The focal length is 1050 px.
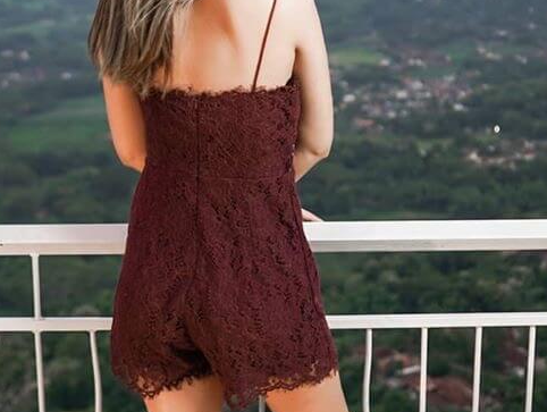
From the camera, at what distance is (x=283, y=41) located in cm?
142

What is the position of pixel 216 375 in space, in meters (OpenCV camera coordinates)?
(-0.08, 0.25, 1.59)

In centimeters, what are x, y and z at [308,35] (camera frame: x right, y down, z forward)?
(5, -24, 145)

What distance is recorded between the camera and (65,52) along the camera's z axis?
31.1 feet

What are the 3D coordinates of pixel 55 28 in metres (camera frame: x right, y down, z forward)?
(-1.99, -1.61, 9.55)

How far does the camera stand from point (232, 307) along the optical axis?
147 cm

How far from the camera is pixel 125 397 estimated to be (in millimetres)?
7469

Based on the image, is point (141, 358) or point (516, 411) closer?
point (141, 358)

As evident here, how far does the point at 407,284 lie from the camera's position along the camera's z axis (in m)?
7.88

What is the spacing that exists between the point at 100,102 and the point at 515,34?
3.88 metres

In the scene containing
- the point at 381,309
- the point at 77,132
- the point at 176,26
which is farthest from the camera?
the point at 77,132

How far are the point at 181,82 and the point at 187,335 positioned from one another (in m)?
0.36

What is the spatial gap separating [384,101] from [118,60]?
821 centimetres

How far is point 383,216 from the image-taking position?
886 centimetres

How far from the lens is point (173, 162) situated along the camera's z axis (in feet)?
4.83

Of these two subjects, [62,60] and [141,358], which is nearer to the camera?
[141,358]

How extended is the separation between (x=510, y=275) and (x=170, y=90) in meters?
6.89

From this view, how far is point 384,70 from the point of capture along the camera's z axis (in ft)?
31.3

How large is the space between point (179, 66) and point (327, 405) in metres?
0.55

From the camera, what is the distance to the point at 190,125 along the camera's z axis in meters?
1.43

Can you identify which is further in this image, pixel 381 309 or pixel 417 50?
pixel 417 50

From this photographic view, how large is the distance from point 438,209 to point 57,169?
334cm

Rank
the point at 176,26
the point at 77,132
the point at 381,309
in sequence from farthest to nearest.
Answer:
the point at 77,132 > the point at 381,309 > the point at 176,26
